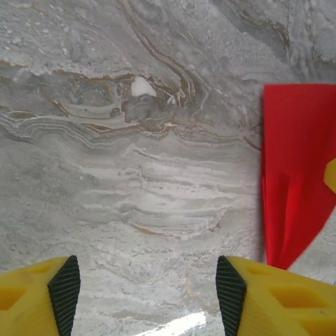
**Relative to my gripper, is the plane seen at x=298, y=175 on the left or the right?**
I'd say right.

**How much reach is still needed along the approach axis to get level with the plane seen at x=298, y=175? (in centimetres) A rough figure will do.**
16 cm from the fingertips.

